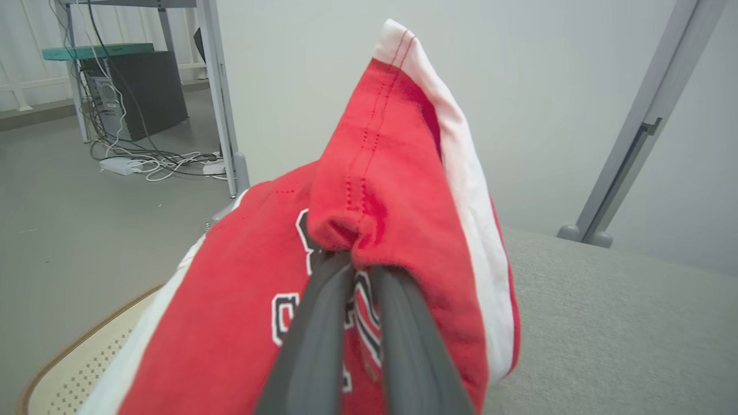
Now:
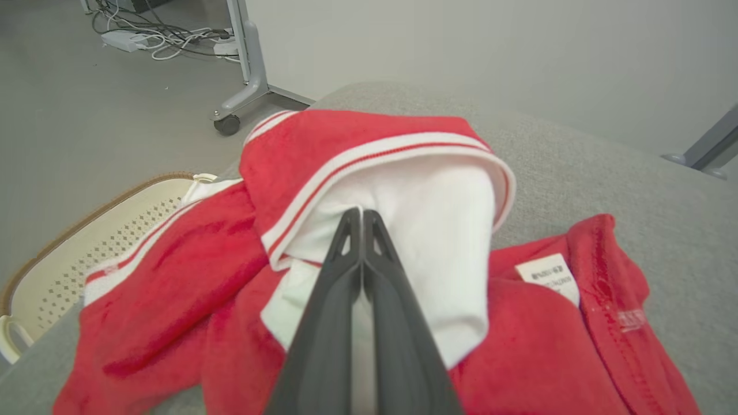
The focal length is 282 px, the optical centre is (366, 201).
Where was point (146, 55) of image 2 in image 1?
[141, 177]
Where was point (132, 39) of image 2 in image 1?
[129, 164]
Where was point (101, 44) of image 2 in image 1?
[99, 169]
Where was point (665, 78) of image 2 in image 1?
[542, 173]
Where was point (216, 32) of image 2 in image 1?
[205, 156]
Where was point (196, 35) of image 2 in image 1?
[187, 159]
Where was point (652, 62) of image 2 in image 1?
[530, 164]
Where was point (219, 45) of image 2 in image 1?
[207, 167]
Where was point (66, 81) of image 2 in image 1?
[62, 202]
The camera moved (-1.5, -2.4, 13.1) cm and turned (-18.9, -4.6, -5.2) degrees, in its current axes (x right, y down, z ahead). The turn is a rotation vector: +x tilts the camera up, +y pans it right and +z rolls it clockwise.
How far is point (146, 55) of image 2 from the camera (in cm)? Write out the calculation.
Match in image 1: (141, 177)
Lens distortion: too large to triangulate
Estimated depth ≈ 112.0 cm
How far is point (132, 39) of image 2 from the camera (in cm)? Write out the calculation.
Match in image 1: (129, 164)
Lens distortion: too large to triangulate
Estimated depth ≈ 114.5 cm
